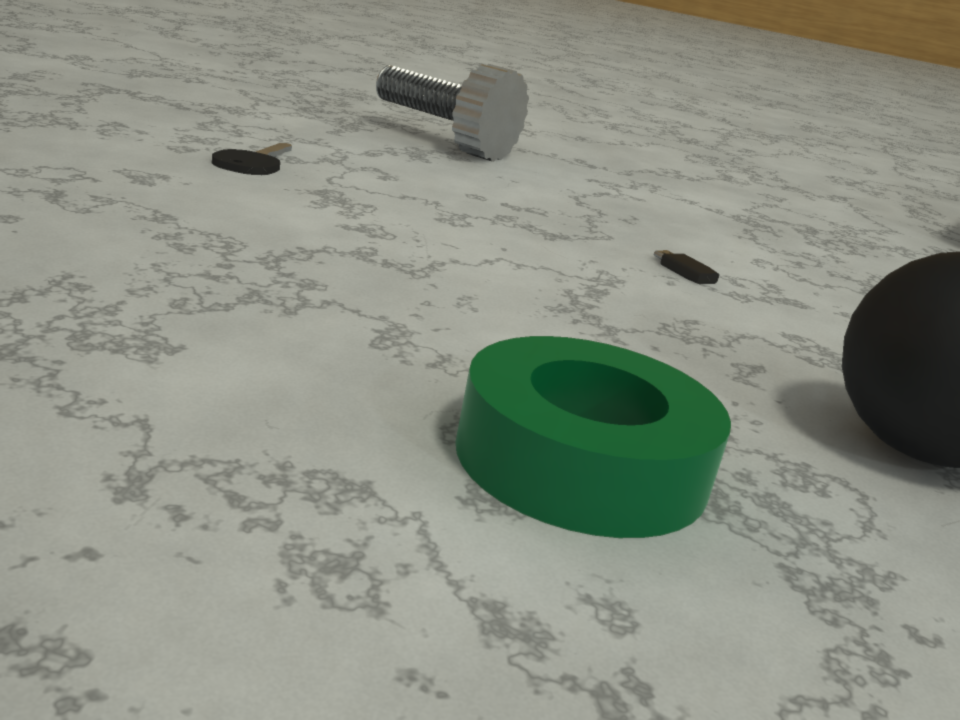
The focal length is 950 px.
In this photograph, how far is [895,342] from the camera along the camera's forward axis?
0.236 metres

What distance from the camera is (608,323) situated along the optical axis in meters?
0.313

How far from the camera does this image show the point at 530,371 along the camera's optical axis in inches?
8.63

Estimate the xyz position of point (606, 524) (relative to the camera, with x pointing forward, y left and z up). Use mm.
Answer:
(195, -26, -34)

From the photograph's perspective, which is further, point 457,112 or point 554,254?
point 457,112

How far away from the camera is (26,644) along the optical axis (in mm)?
142

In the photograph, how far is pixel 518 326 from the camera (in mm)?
297

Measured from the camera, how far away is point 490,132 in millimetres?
497

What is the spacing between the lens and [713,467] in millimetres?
204

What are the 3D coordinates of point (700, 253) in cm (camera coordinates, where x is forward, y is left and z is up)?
(41.4, -9.6, 4.6)

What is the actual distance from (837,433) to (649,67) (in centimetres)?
97.9

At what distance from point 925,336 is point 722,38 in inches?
79.69

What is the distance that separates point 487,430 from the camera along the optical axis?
7.94 inches

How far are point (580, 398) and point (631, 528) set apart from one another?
4.6cm

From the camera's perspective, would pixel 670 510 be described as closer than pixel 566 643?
No

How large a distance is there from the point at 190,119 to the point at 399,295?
232 mm

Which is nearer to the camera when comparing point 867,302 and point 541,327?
point 867,302
